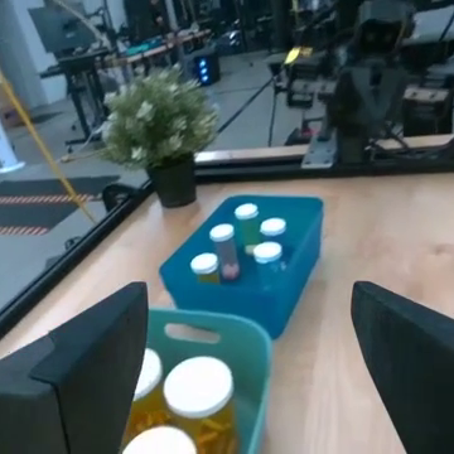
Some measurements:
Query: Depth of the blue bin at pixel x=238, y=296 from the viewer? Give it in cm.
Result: 35.8 centimetres
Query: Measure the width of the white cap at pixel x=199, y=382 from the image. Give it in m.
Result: 0.045 metres
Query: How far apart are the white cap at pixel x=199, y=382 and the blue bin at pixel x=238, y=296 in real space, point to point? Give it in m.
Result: 0.105 metres
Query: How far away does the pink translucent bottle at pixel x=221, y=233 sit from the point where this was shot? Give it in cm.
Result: 45.3 centimetres
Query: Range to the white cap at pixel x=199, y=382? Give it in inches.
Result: 10.5 inches
